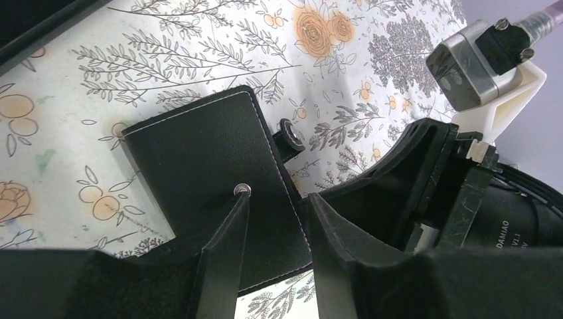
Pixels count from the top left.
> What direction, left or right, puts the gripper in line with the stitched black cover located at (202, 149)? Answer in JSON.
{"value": "left"}
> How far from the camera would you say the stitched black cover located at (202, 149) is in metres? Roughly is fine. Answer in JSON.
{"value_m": 0.15}
